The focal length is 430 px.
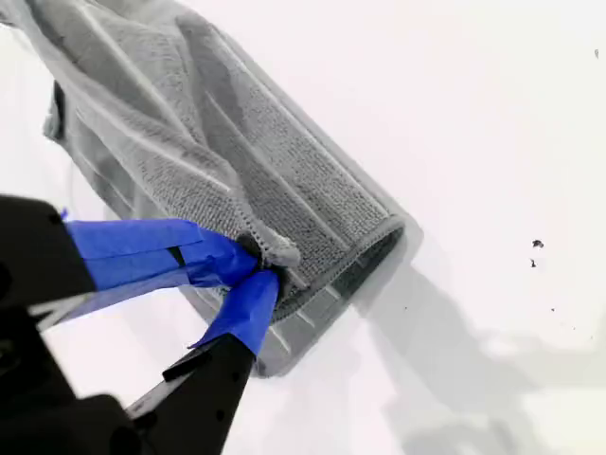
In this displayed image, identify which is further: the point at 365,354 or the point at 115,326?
the point at 115,326

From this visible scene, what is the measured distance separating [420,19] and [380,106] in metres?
0.041

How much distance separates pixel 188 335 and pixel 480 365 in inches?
7.52

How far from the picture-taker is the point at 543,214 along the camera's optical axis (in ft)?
0.573

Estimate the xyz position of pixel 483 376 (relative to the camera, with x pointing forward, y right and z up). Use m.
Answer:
(0.189, 0.078, -0.066)

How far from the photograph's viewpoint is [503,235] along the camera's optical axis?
18.2 cm

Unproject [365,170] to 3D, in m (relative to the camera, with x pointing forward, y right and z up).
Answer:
(0.213, 0.030, 0.028)

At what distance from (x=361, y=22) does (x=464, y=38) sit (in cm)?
5.1

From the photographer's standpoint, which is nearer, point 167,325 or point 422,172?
point 422,172

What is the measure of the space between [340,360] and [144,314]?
0.168 m

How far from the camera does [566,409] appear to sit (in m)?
0.174

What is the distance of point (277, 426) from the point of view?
0.253 m

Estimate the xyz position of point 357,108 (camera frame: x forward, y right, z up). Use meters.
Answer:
(0.215, 0.025, 0.059)

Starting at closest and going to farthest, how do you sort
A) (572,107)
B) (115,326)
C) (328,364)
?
(572,107) < (328,364) < (115,326)

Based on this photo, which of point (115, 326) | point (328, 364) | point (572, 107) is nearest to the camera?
point (572, 107)

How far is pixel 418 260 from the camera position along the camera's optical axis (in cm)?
20.2

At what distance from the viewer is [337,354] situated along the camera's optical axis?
22.8cm

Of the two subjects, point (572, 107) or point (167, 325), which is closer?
point (572, 107)

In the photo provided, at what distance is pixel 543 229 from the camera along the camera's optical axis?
0.174 metres

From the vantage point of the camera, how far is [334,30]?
0.707 feet

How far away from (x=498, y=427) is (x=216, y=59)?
22.5cm

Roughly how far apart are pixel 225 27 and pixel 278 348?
186 mm

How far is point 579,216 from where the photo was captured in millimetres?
168
